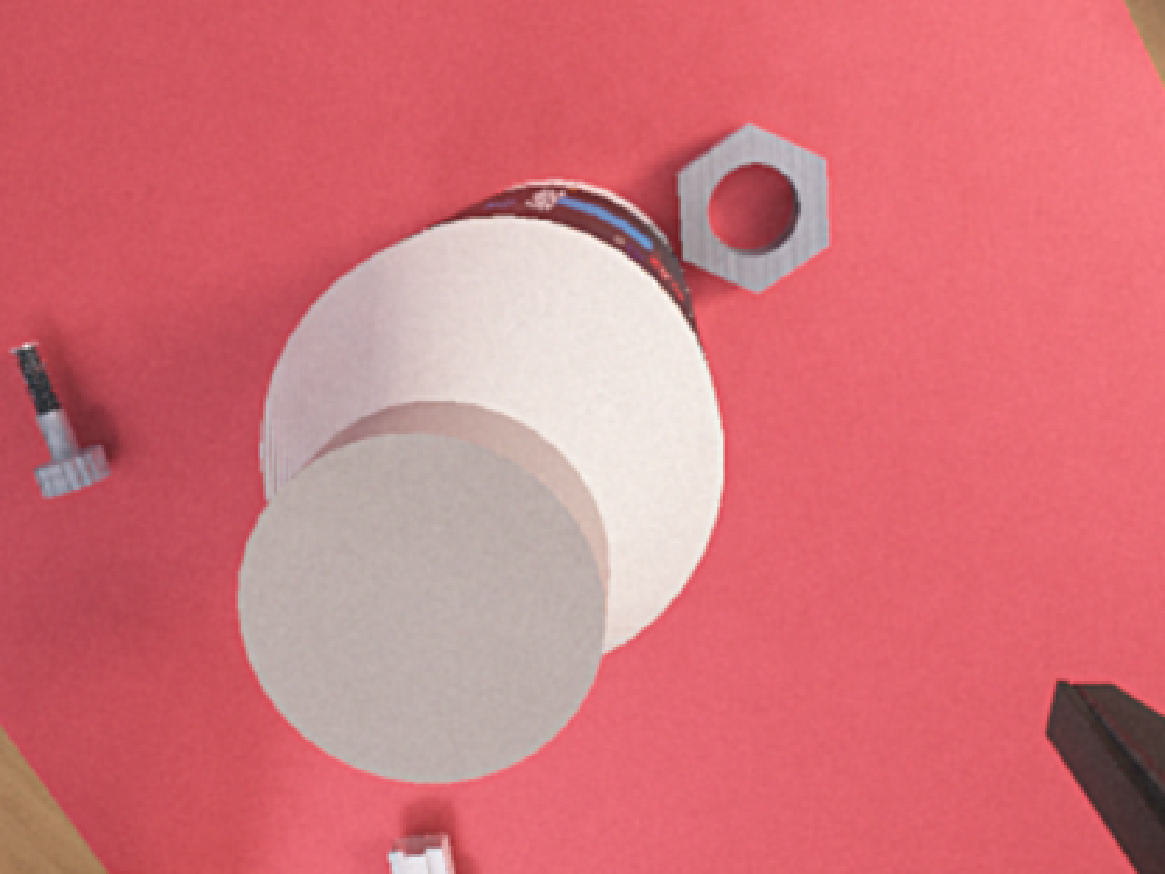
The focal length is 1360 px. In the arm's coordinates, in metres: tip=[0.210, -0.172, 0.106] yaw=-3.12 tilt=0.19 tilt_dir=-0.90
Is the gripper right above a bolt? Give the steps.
Bolt: at (57, 432)
Spot straight below the gripper: (491, 666)
Error right in the picture ≈ -0.104 m
Error up in the picture ≈ -0.018 m (as if seen from straight overhead; perspective puts the point's pixel above the landing spot)
Picture right, in the arm's axes = (cos(yaw), sin(yaw)) = (cos(-3.12), sin(-3.12)) = (-1.000, -0.022)
Picture up, in the arm's axes = (-sin(yaw), cos(yaw)) = (0.022, -1.000)
Move = error right * picture right + error up * picture up = -0.104 * (-1.000, -0.022) + (-0.018) * (0.022, -1.000) = (0.104, 0.020) m
Goal = tip + move = (0.210, -0.172) + (0.104, 0.020) = (0.314, -0.152) m
Distance to move = sqrt(0.104^2 + 0.020^2) = 0.106 m
Lined up (within 0.02 m)? 0.106 >= 0.02, so no
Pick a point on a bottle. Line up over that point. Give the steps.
Bottle: at (466, 514)
Spot straight below the gripper: (491, 666)
Error right in the picture ≈ -0.002 m
Error up in the picture ≈ 0.012 m
Picture right, in the arm's axes = (cos(yaw), sin(yaw)) = (cos(-3.12), sin(-3.12)) = (-1.000, -0.022)
Picture up, in the arm's axes = (-sin(yaw), cos(yaw)) = (0.022, -1.000)
Move = error right * picture right + error up * picture up = -0.002 * (-1.000, -0.022) + 0.012 * (0.022, -1.000) = (0.002, -0.012) m
Goal = tip + move = (0.210, -0.172) + (0.002, -0.012) = (0.212, -0.184) m
Distance to move = sqrt(0.002^2 + (-0.012)^2) = 0.012 m
Already lined up (within 0.02 m)? 0.012 < 0.02, so yes
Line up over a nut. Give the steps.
Nut: at (796, 231)
Spot straight below the gripper: (491, 666)
Error right in the picture ≈ 0.039 m
Error up in the picture ≈ 0.023 m
Picture right, in the arm's axes = (cos(yaw), sin(yaw)) = (cos(-3.12), sin(-3.12)) = (-1.000, -0.022)
Picture up, in the arm's axes = (-sin(yaw), cos(yaw)) = (0.022, -1.000)
Move = error right * picture right + error up * picture up = 0.039 * (-1.000, -0.022) + 0.023 * (0.022, -1.000) = (-0.038, -0.024) m
Goal = tip + move = (0.210, -0.172) + (-0.038, -0.024) = (0.172, -0.196) m
Distance to move = sqrt((-0.038)^2 + (-0.024)^2) = 0.045 m
Already lined up (within 0.02 m)? 0.045 >= 0.02, so no
